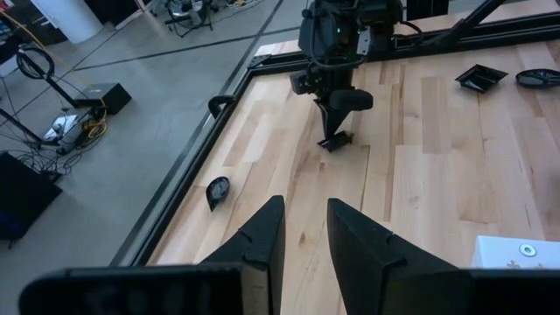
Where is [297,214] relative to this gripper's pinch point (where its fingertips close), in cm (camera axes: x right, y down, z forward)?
(1.6, 7.2, 36.5)

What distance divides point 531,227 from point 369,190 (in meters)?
0.206

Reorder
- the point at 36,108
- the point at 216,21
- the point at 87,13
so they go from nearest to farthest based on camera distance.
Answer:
1. the point at 36,108
2. the point at 216,21
3. the point at 87,13

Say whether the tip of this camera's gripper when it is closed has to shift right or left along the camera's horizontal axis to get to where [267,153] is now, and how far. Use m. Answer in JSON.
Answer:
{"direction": "left", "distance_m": 0.042}

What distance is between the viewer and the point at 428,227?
393 mm

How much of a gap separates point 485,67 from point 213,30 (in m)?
3.885

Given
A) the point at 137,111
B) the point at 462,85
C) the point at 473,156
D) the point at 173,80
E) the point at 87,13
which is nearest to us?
the point at 473,156

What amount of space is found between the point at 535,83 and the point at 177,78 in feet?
10.542

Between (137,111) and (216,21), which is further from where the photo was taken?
(216,21)

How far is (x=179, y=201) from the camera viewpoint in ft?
1.899

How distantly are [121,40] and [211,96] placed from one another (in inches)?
123.31

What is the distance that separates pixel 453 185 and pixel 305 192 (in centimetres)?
23.0

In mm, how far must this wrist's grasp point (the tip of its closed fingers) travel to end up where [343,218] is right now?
25

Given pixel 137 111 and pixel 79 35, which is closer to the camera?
pixel 137 111

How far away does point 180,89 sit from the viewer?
295.3 centimetres

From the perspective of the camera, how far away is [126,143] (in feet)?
8.394

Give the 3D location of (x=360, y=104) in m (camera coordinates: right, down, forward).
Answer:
(0.121, -0.087, 0.443)

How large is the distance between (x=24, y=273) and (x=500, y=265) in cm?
257.0

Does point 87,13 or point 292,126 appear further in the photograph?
point 87,13

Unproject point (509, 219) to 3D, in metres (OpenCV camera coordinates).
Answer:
(0.297, 0.077, 0.367)

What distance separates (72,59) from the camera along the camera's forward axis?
4567 mm

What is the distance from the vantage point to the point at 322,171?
51.9cm

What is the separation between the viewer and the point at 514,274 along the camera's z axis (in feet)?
0.119

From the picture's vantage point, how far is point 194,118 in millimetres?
2491

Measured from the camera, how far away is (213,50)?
338.1 cm

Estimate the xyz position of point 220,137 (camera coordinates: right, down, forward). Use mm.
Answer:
(-148, -54, 684)

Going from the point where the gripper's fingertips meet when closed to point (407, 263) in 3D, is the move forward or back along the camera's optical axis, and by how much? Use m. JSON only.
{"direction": "back", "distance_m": 0.049}
